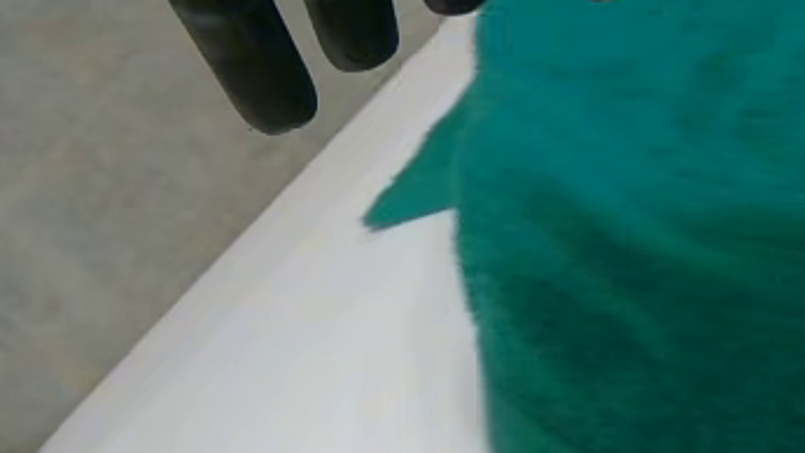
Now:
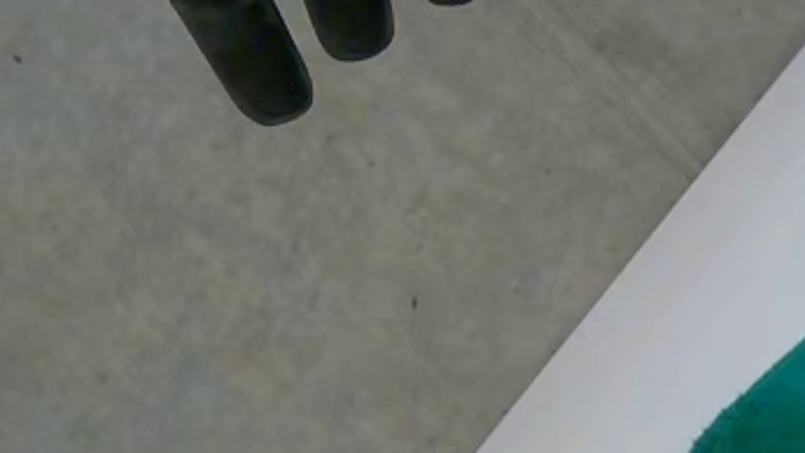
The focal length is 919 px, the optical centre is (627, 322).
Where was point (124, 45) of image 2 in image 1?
out of view
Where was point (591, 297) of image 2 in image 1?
[434, 21]
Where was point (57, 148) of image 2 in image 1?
out of view
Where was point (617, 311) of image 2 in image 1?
[457, 34]
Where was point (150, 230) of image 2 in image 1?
out of view
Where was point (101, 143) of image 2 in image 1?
out of view
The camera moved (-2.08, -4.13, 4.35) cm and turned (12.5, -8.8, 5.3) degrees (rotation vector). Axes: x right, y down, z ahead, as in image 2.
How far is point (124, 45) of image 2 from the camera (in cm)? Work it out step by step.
Same point in image 1: out of view, so can't triangulate
Depth ~ 56.4 cm
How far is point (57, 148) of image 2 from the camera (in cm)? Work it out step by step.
Same point in image 1: out of view, so can't triangulate
Depth ~ 55.7 cm
